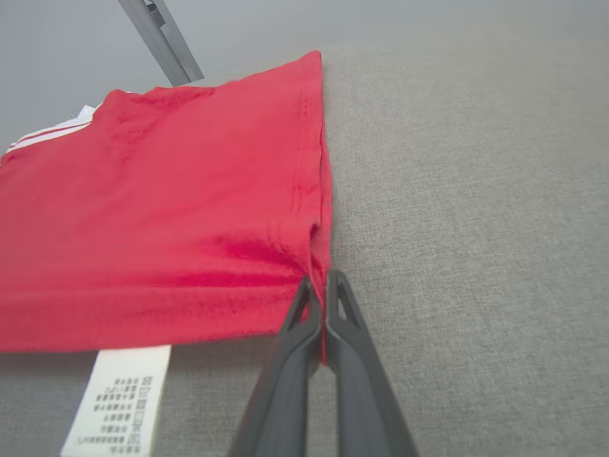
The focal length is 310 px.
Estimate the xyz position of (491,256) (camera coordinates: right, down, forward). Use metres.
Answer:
(0.090, 0.013, 0.146)

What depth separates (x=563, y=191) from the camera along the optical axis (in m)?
0.16

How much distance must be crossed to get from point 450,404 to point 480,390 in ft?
0.04

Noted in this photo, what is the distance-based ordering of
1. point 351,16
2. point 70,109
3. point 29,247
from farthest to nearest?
point 70,109 > point 351,16 > point 29,247

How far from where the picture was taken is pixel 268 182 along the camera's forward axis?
7.84 inches

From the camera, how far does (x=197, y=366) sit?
0.15 metres

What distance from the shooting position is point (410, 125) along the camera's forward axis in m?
0.22

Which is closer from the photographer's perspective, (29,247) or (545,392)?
(545,392)

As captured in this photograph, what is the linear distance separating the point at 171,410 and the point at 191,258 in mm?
75

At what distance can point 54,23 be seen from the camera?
23.61 inches

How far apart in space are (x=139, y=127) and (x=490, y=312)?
0.32 meters

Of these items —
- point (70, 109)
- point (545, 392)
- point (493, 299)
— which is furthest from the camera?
point (70, 109)

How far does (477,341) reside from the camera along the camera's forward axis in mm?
125

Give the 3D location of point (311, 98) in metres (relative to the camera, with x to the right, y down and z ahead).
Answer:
(0.006, -0.102, 0.253)

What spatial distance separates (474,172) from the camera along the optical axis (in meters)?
0.18

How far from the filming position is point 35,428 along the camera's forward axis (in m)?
0.16

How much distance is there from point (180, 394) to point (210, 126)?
201mm

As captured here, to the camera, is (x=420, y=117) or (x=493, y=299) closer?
(x=493, y=299)

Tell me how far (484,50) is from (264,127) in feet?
0.65

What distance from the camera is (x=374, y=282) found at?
0.505 ft

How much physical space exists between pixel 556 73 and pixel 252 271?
0.26 meters

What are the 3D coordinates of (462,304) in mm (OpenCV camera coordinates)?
(72, 35, 136)

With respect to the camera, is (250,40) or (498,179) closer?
(498,179)
